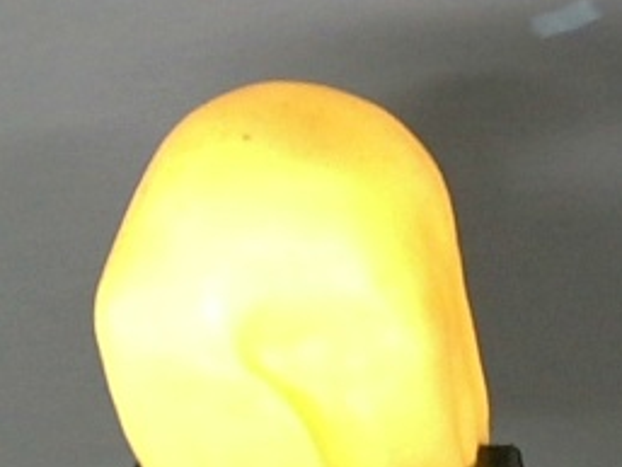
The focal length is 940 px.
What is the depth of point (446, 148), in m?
0.240
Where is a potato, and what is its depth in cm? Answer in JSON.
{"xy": [284, 330], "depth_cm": 12.3}
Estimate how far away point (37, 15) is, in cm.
22.8
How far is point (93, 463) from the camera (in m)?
0.265
